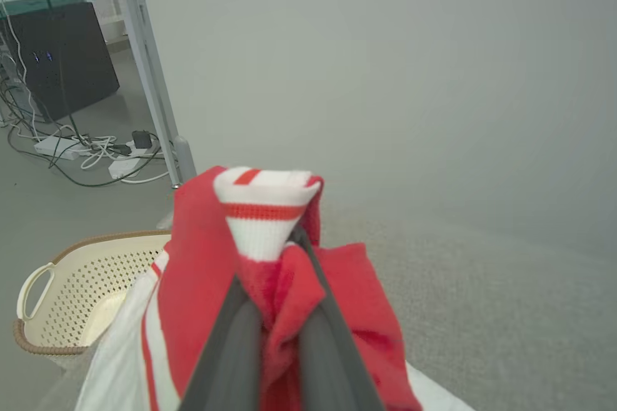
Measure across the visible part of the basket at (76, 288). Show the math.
True size ≈ 25.2 cm
Endpoints: (31, 352), (116, 233)
Size in pixels = √((116 - 31)² + (352 - 233)²) = 146 px
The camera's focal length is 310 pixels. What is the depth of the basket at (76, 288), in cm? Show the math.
Depth = focal length × true size / size in pixels = 310 × 25.2 / 146 = 53.5 cm
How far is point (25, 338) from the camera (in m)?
0.437
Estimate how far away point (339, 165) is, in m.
0.594
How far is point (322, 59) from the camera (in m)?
0.489
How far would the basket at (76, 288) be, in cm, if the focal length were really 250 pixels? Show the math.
Depth = focal length × true size / size in pixels = 250 × 25.2 / 146 = 43.2 cm
